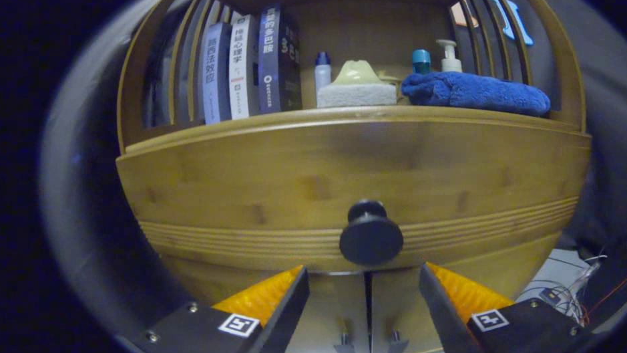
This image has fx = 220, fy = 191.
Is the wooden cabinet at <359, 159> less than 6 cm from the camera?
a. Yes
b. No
b.
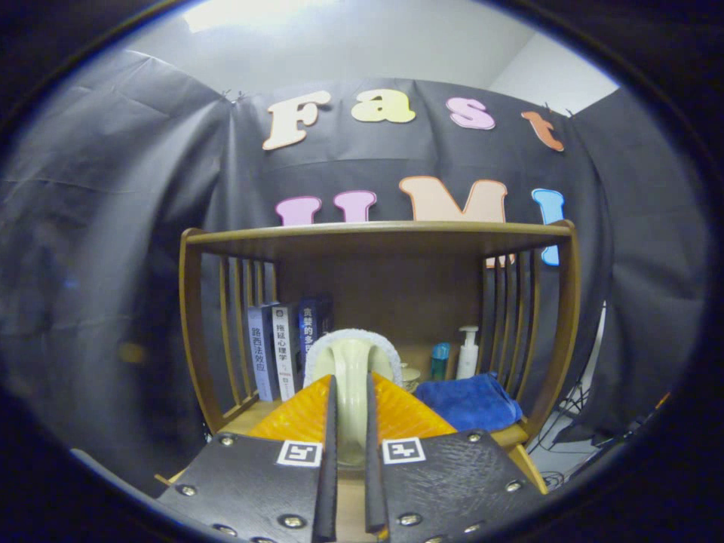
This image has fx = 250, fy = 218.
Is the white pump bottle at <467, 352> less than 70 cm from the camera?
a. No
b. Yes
b.
